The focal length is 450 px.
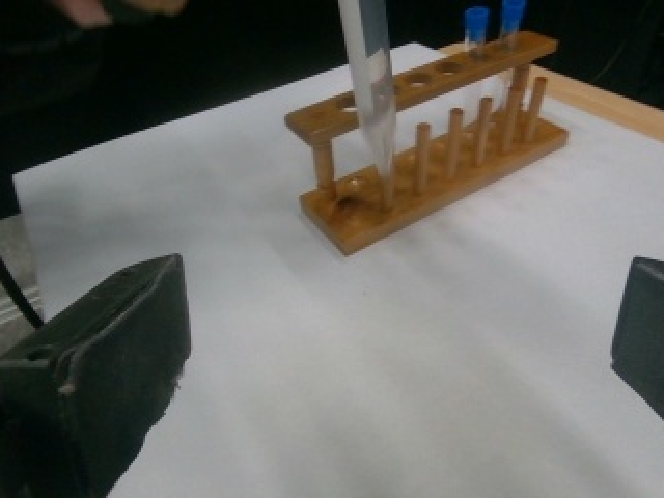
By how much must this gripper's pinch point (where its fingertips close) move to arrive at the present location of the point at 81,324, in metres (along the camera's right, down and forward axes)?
(-0.050, 0.002, -0.045)

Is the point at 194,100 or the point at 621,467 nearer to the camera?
the point at 621,467

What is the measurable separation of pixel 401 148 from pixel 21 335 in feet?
3.784

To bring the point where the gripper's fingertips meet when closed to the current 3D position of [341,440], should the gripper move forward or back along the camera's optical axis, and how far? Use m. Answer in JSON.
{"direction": "forward", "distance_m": 0.115}

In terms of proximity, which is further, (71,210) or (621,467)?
(71,210)

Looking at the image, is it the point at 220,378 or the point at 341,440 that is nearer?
the point at 341,440

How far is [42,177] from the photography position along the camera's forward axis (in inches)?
17.57

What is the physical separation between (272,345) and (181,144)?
0.281 m

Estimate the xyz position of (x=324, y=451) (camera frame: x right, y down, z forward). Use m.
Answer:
(-0.003, 0.101, 0.224)

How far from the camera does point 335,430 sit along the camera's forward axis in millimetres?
231

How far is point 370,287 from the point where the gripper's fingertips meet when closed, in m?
0.188

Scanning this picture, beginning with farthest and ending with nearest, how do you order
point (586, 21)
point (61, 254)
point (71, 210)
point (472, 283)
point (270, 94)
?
1. point (586, 21)
2. point (270, 94)
3. point (71, 210)
4. point (61, 254)
5. point (472, 283)

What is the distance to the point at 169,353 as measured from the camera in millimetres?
84

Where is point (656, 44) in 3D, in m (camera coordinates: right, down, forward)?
(1.019, -0.642, 1.356)

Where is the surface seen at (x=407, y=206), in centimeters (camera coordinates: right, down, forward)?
(5.7, -3.2, 33.4)

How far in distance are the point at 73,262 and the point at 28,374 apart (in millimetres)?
332

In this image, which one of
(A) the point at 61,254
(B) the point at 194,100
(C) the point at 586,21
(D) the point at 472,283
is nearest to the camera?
(D) the point at 472,283

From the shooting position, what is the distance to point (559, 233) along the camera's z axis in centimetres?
31.8

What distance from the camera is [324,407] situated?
24.1 centimetres

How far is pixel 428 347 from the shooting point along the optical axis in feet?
0.855

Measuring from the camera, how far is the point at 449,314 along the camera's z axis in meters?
0.276

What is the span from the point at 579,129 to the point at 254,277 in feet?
1.095

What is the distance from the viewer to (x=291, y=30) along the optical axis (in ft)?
3.417

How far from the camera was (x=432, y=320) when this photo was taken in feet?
0.899

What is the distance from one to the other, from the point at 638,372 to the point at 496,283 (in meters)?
0.216

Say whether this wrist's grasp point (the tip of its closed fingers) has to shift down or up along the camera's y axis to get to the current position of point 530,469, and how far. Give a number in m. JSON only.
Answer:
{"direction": "down", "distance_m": 0.096}

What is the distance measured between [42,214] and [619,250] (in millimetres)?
461
